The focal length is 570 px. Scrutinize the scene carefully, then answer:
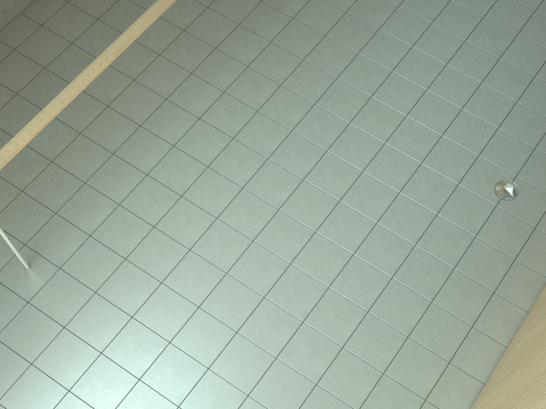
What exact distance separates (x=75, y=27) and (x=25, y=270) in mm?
2260

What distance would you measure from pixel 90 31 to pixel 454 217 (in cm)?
331

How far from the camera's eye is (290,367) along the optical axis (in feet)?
11.9

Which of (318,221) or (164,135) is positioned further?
(164,135)

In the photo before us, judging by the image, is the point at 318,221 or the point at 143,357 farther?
the point at 318,221

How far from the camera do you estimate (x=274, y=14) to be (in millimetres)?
5489

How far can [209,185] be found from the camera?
447 cm

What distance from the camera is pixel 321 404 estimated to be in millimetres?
3483

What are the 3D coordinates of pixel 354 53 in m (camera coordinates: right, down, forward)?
(0.67, -1.16, 5.26)

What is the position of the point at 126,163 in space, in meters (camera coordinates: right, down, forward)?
(-1.10, -0.28, 4.56)

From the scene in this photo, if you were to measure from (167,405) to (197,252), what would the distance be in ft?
3.76

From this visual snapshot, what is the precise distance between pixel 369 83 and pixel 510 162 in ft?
4.22

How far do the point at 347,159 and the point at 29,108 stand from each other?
2482mm

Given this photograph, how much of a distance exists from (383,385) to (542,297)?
1.22 m

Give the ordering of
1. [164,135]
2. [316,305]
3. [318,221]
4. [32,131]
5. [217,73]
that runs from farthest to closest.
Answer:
1. [217,73]
2. [164,135]
3. [318,221]
4. [316,305]
5. [32,131]

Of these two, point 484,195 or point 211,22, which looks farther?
point 211,22

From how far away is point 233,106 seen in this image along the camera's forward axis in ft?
16.1

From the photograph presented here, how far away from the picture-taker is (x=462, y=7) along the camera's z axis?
560cm

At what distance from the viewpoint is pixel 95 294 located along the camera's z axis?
3.91m

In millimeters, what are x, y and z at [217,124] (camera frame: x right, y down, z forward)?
(-426, -578, 4799)

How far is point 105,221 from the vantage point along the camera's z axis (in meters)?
4.26

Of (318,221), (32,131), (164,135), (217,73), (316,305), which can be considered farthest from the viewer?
(217,73)

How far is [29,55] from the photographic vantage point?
5.15 m
